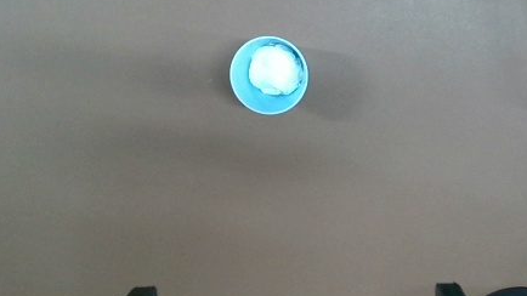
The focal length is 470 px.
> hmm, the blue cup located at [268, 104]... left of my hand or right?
left
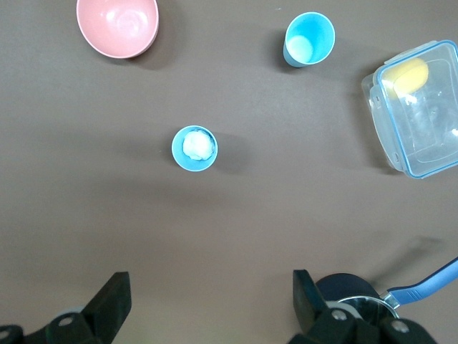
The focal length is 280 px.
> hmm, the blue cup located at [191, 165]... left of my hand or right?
left
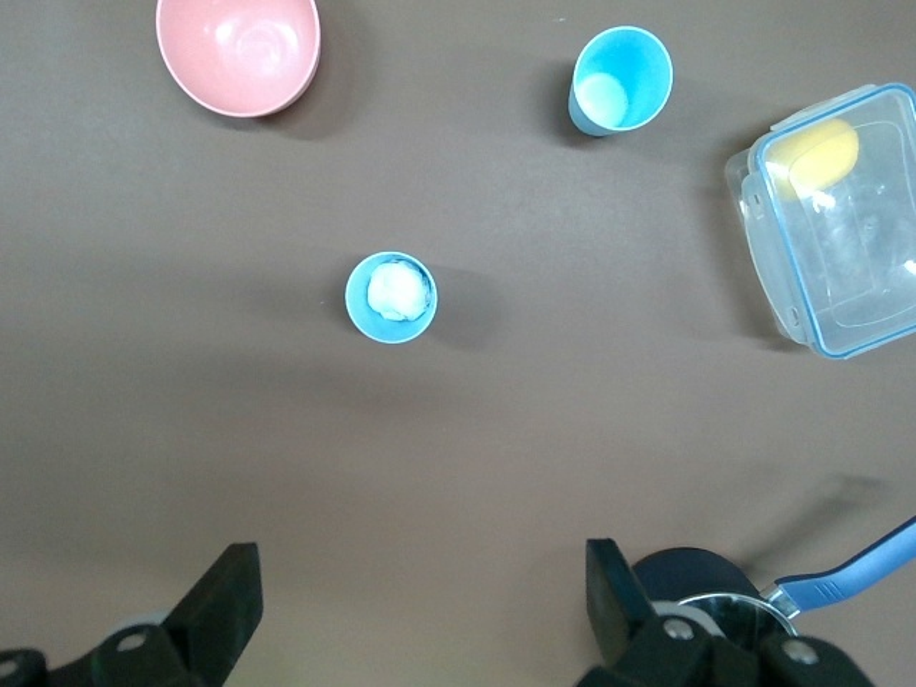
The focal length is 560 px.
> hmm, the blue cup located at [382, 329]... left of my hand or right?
left
